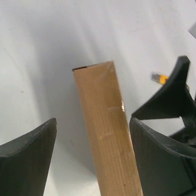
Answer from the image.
Find the distance between the spot at pixel column 49, row 47 and the camera. Answer in m. Roughly is fine. -> 0.26 meters
Need depth of the spot at pixel column 96, row 15 from the camera. Answer in m. Roughly is fine. -> 0.32 meters
For my depth test, please say which of the spot at pixel column 141, row 155 and the spot at pixel column 35, row 116 is the farther object. -> the spot at pixel column 35, row 116
What's the distance from my viewpoint to the spot at pixel column 145, row 26? Answer in m. Roughly is fine. -> 0.40 meters
What's the depth to the spot at pixel column 24, row 151? Answer in m. Roughly is fine. -> 0.08 meters
